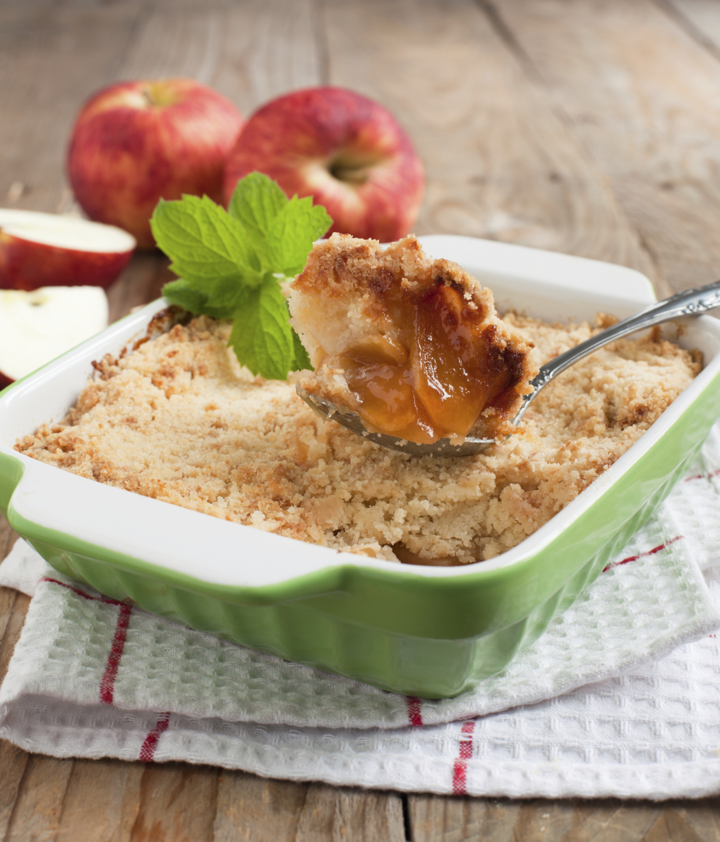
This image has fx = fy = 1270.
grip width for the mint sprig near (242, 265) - 2.4 in.
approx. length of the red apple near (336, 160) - 3.1 in.
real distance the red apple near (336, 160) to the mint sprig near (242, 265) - 5.6 in.
